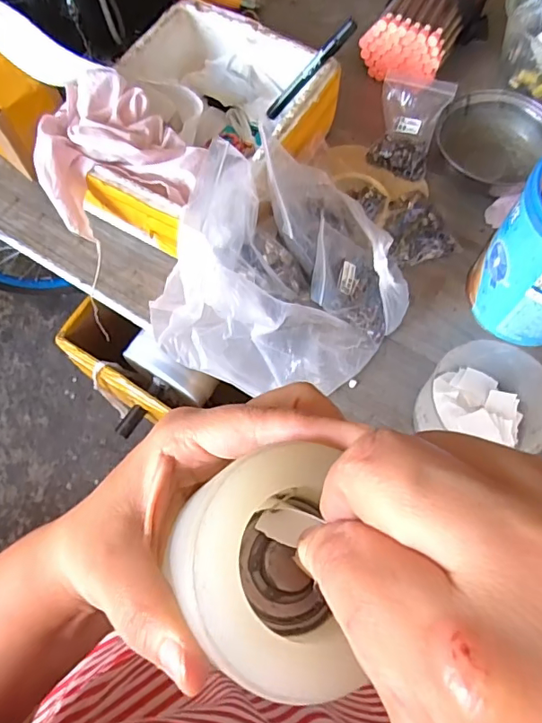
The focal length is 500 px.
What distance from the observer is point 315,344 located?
53.6 centimetres

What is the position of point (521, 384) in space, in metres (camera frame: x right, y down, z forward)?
(0.252, 0.023, 0.506)

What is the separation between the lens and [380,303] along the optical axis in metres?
0.531

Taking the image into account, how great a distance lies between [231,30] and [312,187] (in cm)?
26.4

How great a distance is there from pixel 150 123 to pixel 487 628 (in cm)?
57.7

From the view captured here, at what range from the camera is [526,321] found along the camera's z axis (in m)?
0.512

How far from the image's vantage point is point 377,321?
53.9 centimetres

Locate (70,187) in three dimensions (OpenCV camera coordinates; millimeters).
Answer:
(-217, -188, 544)

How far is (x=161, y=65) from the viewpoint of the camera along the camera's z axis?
0.641 meters

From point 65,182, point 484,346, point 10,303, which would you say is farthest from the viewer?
point 10,303

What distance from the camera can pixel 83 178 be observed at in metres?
0.555

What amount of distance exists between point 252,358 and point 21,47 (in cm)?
44.6

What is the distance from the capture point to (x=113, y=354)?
1031 millimetres

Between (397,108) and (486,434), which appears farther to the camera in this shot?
(397,108)

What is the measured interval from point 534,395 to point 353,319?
190 mm

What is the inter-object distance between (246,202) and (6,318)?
1.194 metres

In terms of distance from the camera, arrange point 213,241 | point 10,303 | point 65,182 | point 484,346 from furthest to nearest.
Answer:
point 10,303 → point 65,182 → point 484,346 → point 213,241

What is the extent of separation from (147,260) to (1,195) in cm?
22.2

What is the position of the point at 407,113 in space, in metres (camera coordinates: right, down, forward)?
(0.174, -0.315, 0.639)

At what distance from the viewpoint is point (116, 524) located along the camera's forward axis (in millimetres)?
176

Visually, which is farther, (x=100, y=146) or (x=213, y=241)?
(x=100, y=146)

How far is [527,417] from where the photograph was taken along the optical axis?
0.504 m

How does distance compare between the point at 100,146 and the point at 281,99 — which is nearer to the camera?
the point at 100,146
